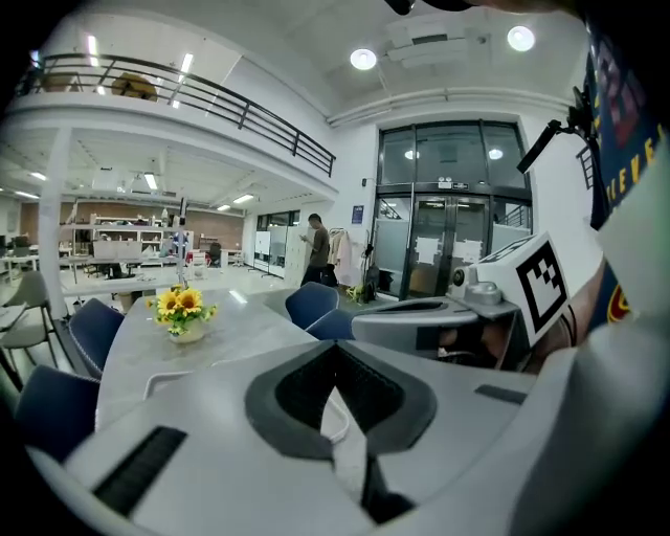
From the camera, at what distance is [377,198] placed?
373.5 cm

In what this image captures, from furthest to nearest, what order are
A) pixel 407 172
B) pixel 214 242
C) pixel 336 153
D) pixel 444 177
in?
pixel 214 242 → pixel 336 153 → pixel 407 172 → pixel 444 177

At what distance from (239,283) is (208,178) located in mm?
2978

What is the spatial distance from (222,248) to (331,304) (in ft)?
24.46

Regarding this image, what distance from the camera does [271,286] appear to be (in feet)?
14.18

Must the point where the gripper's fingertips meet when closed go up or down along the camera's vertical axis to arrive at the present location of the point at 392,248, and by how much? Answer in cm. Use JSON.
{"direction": "up", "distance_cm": 42.5}

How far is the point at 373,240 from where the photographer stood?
3806mm

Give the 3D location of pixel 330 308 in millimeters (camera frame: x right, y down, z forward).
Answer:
(-27, 259, 911)

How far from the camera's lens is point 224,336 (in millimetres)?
468

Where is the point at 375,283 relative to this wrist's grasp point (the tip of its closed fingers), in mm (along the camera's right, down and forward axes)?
(910, 373, 3392)

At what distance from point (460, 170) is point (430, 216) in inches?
51.09

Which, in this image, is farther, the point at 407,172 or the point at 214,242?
the point at 214,242

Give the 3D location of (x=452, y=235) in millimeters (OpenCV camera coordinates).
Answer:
(2448, -612, 2808)

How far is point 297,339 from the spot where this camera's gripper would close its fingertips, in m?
0.51

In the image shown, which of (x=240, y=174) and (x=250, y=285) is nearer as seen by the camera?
(x=240, y=174)

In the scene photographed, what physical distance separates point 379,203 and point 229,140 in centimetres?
338.4

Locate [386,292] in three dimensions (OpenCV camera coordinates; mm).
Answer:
(1259, 684, 3686)

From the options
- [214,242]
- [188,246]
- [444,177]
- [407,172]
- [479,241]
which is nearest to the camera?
[479,241]

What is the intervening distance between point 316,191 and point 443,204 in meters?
2.88

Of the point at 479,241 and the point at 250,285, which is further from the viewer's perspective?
the point at 250,285

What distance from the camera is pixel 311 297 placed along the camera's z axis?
39.83 inches

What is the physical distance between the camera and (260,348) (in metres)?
0.45

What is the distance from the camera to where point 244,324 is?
0.58m

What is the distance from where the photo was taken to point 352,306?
10.003 feet

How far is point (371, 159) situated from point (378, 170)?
33.1 cm

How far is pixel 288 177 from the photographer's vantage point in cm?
285.8

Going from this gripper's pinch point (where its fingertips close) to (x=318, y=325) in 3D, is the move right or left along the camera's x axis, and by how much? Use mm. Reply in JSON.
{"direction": "left", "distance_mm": 78}
